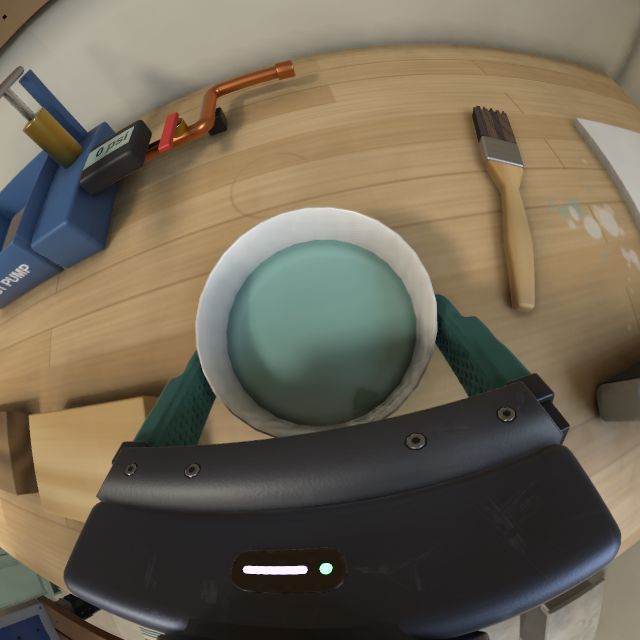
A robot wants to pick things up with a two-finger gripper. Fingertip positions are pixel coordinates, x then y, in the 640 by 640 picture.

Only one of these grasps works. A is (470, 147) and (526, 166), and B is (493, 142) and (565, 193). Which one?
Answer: A

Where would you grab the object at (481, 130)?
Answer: [[459, 142], [535, 194]]

